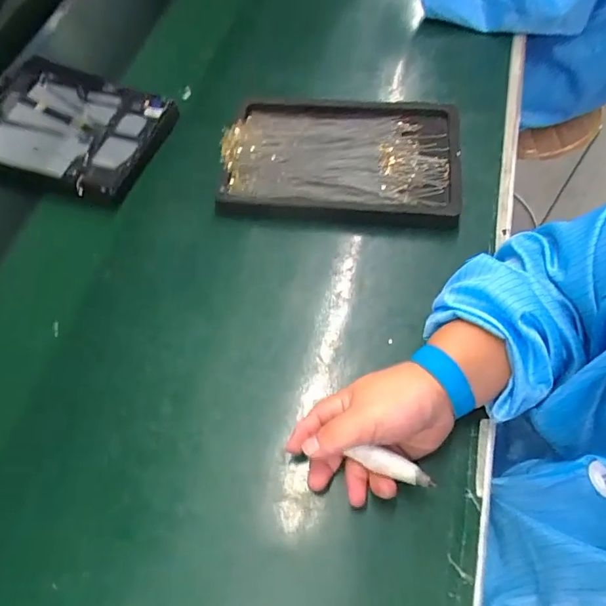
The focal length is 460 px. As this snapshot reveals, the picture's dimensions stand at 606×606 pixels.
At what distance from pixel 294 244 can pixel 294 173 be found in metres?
0.08

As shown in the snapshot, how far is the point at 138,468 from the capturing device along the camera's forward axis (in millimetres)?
374

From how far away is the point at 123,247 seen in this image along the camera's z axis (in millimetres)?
471

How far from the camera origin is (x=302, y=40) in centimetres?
86.6

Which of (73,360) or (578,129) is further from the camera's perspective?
(578,129)

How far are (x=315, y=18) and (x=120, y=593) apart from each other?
84.6 cm

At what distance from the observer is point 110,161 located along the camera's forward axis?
527 millimetres

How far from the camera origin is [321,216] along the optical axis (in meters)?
0.47

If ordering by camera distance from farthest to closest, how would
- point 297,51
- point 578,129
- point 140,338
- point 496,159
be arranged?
1. point 297,51
2. point 578,129
3. point 496,159
4. point 140,338

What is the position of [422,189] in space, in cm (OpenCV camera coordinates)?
(12.0, -11.4, 46.1)

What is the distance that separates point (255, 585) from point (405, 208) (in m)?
0.35

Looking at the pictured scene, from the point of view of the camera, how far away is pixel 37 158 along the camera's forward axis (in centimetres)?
52.1

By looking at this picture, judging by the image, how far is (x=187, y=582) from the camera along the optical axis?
0.34 meters

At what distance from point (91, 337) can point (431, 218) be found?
344 millimetres

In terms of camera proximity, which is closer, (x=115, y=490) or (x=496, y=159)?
(x=115, y=490)

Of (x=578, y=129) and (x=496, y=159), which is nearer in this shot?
(x=496, y=159)

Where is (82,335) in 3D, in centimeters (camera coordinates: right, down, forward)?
(-21.0, 3.1, 43.6)

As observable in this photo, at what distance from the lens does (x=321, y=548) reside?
33.9 cm

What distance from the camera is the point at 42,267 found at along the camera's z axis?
49.2 centimetres

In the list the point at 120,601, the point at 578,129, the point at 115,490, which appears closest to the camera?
the point at 120,601

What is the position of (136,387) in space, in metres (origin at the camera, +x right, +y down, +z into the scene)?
(-0.145, 0.074, 0.399)

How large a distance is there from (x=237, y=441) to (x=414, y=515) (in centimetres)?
15.0

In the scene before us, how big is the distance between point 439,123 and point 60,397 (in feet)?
1.53
